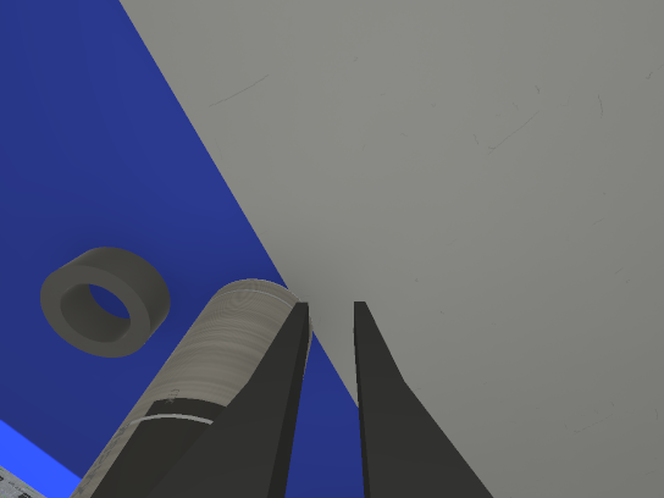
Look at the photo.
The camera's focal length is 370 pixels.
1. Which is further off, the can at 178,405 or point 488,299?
point 488,299
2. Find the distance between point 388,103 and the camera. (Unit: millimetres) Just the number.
140
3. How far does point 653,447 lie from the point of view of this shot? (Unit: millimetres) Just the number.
201
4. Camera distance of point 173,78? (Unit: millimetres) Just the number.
144
